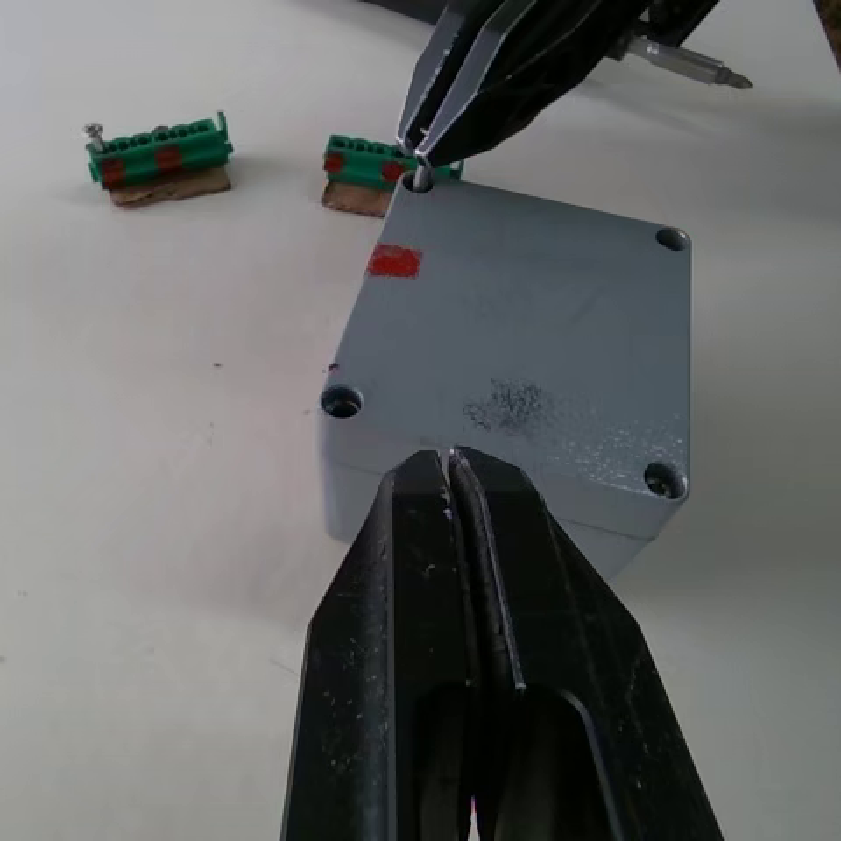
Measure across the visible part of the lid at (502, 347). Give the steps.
Actual span ≈ 7.1 cm
Edge pixels: (352, 314), (687, 389)
Apparent span = √((687 - 352)² + (389 - 314)²) = 343 px
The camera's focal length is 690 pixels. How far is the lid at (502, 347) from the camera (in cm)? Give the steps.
Depth = focal length × actual span / apparent span = 690 × 7.1 / 343 = 14.3 cm
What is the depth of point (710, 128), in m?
0.292
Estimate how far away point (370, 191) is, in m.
0.248
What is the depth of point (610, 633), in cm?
6.3
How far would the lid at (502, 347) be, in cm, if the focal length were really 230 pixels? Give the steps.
Depth = focal length × actual span / apparent span = 230 × 7.1 / 343 = 4.8 cm
